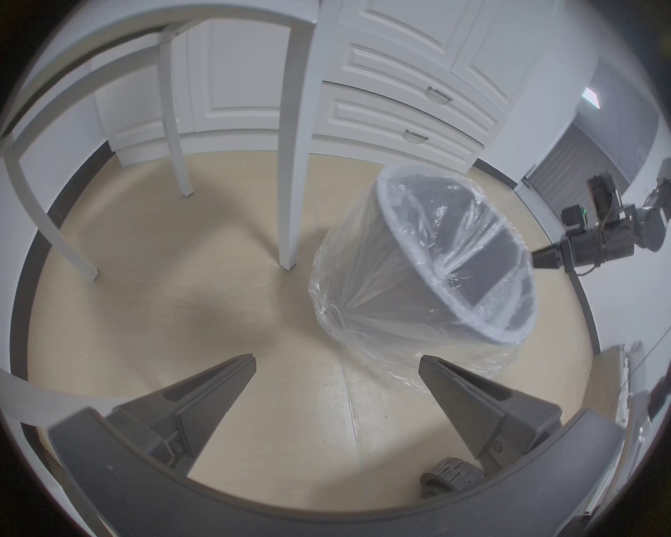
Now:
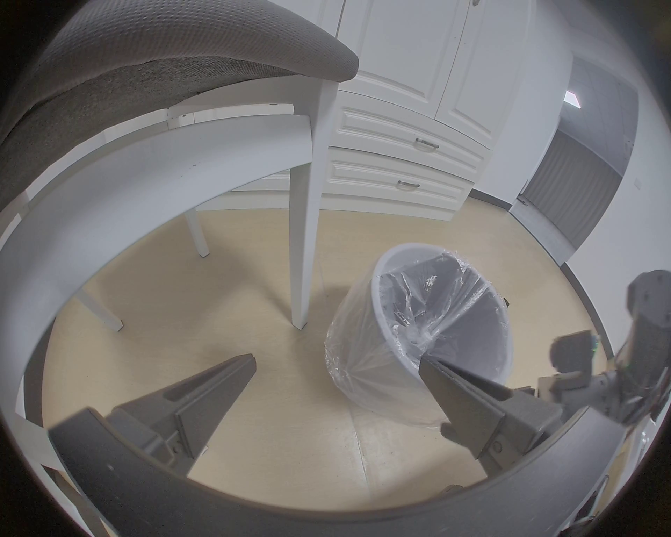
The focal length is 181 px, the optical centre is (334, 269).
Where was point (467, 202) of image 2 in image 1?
[472, 171]
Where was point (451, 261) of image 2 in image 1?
[464, 190]
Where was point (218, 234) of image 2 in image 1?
[205, 174]
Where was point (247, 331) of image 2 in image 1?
[228, 271]
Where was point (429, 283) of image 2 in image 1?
[439, 214]
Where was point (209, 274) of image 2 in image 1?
[191, 213]
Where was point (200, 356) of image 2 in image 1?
[174, 300]
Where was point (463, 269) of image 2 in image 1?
[479, 200]
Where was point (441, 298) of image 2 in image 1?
[455, 234]
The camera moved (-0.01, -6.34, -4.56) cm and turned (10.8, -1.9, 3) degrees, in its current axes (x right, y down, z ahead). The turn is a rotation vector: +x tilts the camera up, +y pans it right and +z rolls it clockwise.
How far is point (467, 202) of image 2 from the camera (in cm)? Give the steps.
Match in image 1: (472, 171)
Lens distortion: too large to triangulate
Depth by eye ~ 129.1 cm
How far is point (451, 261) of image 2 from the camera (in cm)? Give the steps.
Match in image 1: (464, 190)
Lens distortion: too large to triangulate
Depth by eye ~ 26.6 cm
